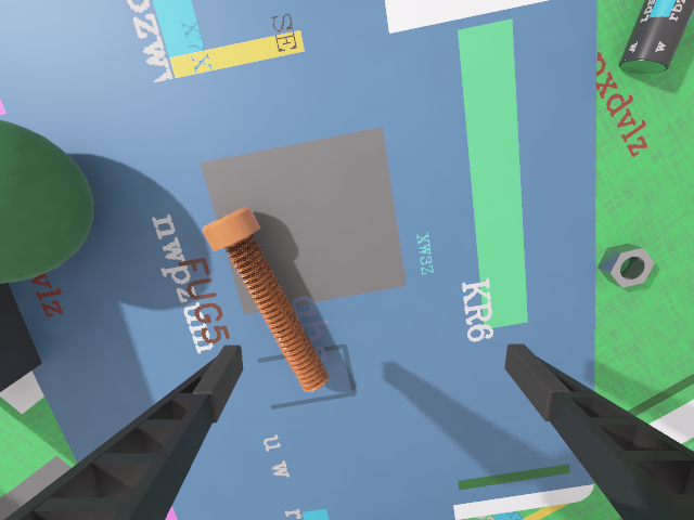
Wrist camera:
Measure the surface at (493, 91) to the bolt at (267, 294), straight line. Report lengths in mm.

Straight line: 145 mm.

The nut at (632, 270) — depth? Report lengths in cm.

Approximately 19.0 cm.

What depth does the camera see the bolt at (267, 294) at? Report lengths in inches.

Around 7.0 in.

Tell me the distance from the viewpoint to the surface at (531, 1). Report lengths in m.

The camera is 0.159 m from the surface at (531, 1).

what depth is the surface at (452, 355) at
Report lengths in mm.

About 208 mm from the camera.

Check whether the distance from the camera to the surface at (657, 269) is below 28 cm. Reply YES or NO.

YES.

